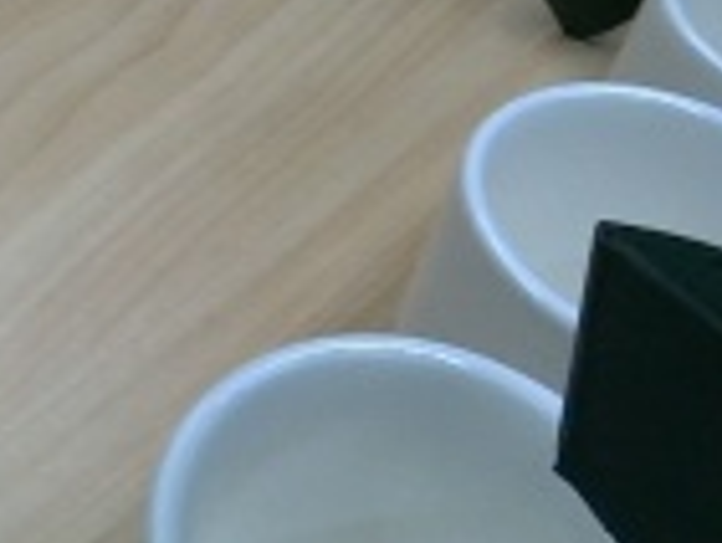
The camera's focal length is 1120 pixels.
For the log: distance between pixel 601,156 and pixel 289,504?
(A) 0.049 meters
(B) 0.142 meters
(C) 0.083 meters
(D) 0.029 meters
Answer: (C) 0.083 meters
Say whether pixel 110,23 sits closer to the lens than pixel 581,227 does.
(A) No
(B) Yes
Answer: (A) No
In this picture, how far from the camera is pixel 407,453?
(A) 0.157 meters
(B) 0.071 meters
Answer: (A) 0.157 meters
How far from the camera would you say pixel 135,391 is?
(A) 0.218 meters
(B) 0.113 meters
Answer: (A) 0.218 meters
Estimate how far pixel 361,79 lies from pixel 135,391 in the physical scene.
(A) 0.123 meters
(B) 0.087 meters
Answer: (A) 0.123 meters
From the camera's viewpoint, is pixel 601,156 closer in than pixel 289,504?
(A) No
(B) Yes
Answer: (A) No
